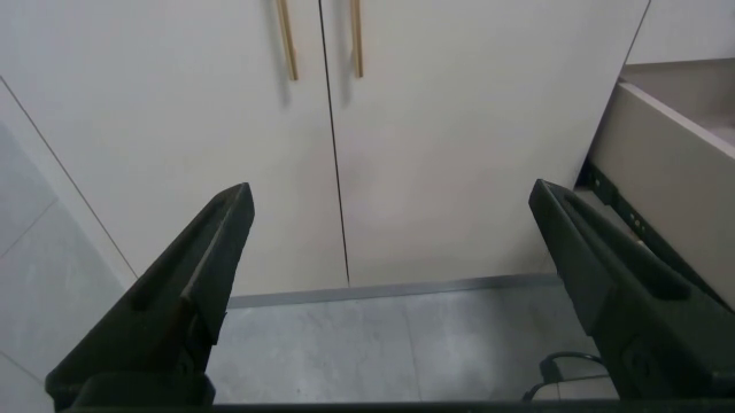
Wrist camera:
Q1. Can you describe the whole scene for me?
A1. The view faces a pair of tall, pale cabinet doors with slim gold-toned handles, standing above a grey floor. A drawer is pulled open on the right, with a dark cable near the floor below it. Two black gripper fingers reach in from the lower left and right.

Q2. which of the cabinet doors @ (333, 138) and the spot at (354, 273) does the camera see from farther away
A2. The spot at (354, 273)

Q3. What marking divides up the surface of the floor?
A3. Thin straight tile seams

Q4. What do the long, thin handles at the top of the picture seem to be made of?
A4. They seem to be made of gold- or brass-coloured metal.

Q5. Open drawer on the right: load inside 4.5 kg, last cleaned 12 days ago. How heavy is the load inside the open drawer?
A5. The load inside the open drawer is 4.5 kg.

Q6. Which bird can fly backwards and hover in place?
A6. A hummingbird

